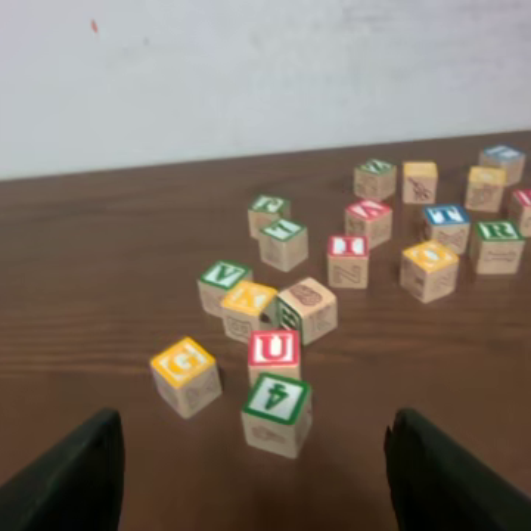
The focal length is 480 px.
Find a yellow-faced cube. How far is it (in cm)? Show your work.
Location: (429, 260)
Edges: (429, 242), (429, 301)
Span in the image = 301 - 242 = 59 px
Physical span ≈ 4.4 cm
Distance from the camera = focal length · physical span / span in the image = 480 · 4.4 / 59 = 35.8 cm
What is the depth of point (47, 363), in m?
0.342
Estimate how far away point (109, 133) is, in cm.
59.4
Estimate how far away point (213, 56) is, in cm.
53.9
